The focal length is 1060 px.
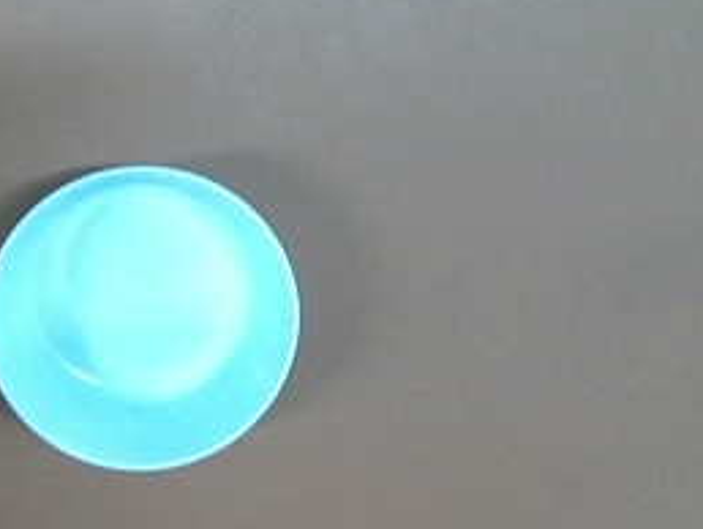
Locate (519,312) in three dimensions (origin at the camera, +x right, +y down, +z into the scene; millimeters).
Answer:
(69, 21, 465)

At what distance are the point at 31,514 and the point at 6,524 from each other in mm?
12

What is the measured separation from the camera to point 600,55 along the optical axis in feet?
1.457

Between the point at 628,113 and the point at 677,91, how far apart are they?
2.0cm

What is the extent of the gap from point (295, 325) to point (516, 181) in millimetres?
114

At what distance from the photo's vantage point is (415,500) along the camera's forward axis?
0.477 metres

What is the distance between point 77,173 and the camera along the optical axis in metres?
0.415

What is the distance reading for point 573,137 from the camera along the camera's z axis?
0.451 meters

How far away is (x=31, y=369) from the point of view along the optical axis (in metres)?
0.408

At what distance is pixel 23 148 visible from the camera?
40.7 centimetres

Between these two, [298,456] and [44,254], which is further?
[298,456]

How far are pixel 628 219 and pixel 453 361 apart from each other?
0.297 ft

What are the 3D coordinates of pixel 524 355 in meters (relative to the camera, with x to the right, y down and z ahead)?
(0.072, 0.040, 0.470)

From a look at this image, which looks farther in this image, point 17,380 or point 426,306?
point 426,306

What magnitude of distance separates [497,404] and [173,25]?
211 millimetres

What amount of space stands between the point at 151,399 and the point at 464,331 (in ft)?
0.445

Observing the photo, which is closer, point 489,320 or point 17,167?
point 17,167

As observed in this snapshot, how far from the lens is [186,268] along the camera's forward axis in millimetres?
418

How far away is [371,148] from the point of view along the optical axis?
1.428 ft

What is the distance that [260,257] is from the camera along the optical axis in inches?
16.17

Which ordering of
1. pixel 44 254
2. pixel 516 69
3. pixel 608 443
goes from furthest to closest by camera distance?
pixel 608 443 > pixel 516 69 > pixel 44 254

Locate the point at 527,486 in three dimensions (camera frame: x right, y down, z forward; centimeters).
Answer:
(7.7, 10.0, 48.6)

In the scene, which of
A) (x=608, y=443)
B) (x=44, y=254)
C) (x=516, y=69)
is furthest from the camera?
(x=608, y=443)
